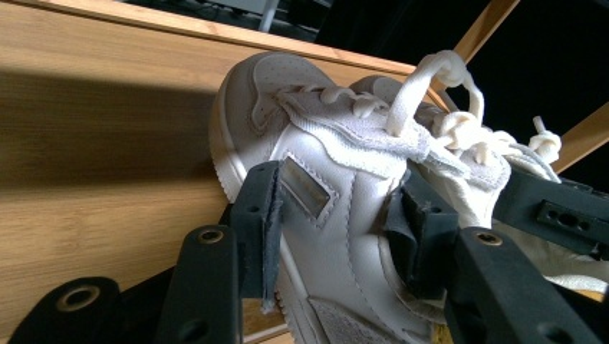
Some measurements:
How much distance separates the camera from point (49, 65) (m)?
0.16 m

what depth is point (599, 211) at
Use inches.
5 in

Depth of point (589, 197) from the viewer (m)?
0.12 m

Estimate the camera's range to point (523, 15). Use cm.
29 cm

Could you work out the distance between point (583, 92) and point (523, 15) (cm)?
9 cm

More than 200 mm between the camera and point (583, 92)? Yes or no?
yes

